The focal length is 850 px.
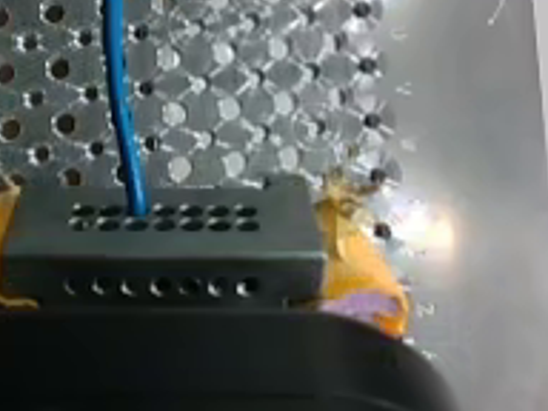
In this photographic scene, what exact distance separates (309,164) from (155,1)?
0.266 feet

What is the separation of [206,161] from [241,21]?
0.052 meters

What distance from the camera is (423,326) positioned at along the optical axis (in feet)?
1.059

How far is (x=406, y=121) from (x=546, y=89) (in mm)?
54

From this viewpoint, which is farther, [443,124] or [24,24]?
[443,124]

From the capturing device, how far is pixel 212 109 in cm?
30.7

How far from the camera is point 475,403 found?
1.072 ft

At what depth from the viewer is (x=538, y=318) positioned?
1.081ft

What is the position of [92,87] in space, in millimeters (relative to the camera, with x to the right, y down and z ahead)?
(-65, -43, 300)

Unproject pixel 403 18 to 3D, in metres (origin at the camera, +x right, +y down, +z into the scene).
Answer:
(0.047, -0.068, 0.317)

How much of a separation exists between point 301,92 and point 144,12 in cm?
6.4

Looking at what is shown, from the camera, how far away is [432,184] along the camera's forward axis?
0.322 metres

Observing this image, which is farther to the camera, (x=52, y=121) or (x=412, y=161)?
(x=412, y=161)

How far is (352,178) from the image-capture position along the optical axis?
316 mm

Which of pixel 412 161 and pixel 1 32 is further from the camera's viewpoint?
pixel 412 161

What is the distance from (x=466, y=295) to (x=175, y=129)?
12.2 cm

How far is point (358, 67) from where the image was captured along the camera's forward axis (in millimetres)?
315

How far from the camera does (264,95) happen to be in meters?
0.310

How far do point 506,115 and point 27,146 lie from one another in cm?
17.4

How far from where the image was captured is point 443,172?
1.056ft

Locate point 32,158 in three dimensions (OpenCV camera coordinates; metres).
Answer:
(-0.086, -0.017, 0.297)
